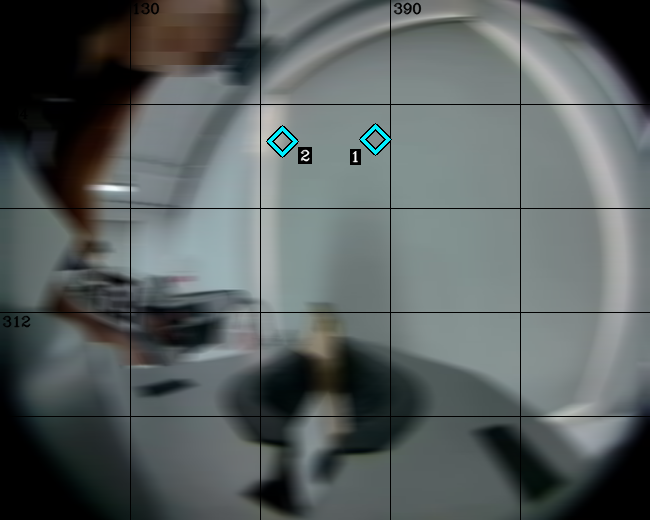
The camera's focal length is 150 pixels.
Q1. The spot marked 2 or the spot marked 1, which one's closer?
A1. The spot marked 1

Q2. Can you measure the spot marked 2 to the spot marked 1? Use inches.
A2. 24.0 in

